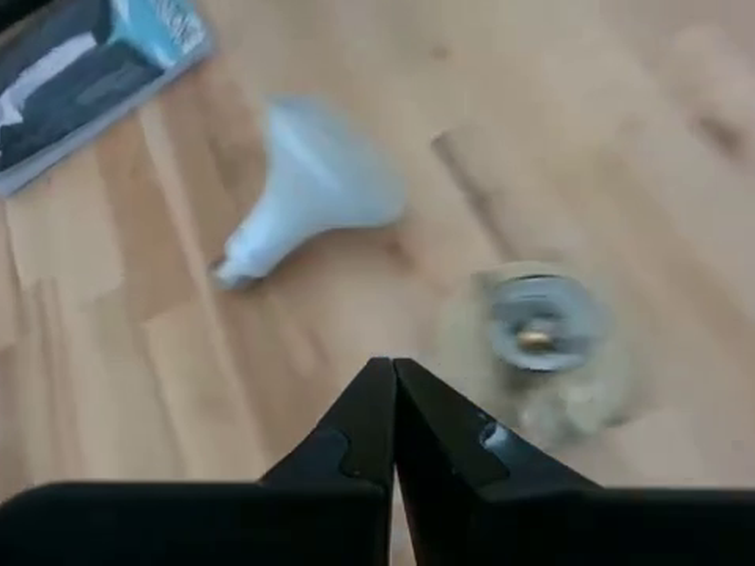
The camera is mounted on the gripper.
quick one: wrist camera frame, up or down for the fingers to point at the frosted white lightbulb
up
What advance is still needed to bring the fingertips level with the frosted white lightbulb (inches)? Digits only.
6.5
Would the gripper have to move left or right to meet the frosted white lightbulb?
left
